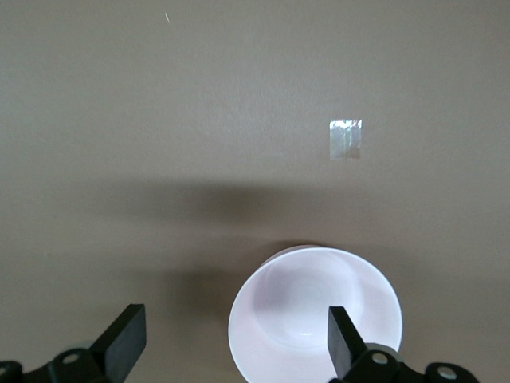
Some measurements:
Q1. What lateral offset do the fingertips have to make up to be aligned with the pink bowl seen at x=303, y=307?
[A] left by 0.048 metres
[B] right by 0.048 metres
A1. B

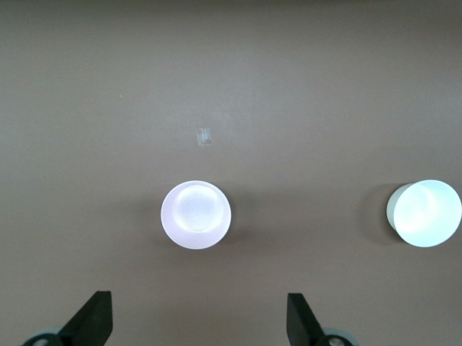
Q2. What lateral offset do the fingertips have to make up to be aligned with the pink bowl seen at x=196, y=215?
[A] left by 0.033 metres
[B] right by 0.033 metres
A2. A

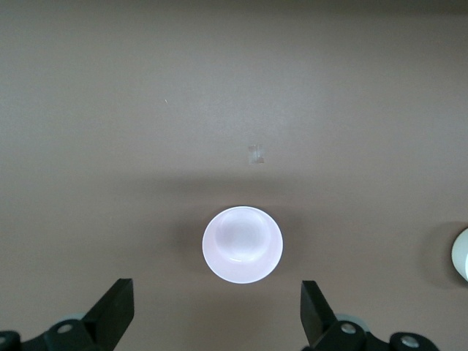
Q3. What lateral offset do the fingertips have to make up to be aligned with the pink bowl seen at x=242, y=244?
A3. Right by 0.020 metres

